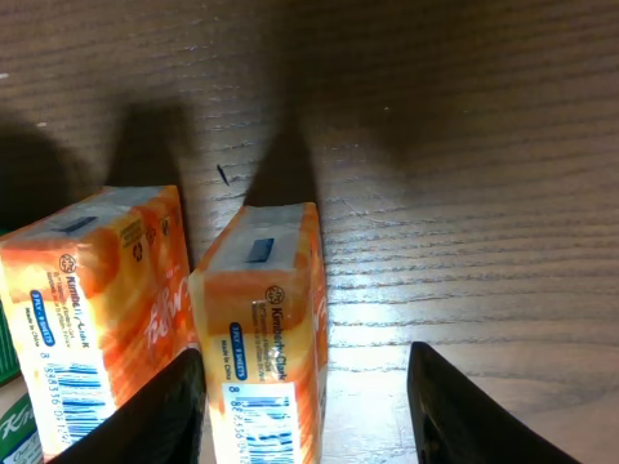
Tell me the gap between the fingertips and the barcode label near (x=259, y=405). 1 cm.
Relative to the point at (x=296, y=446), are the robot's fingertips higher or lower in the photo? Higher.
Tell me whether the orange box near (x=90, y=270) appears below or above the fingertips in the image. Above.
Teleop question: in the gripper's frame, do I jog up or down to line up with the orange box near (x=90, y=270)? Up.
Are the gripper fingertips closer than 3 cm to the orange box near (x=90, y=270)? No.
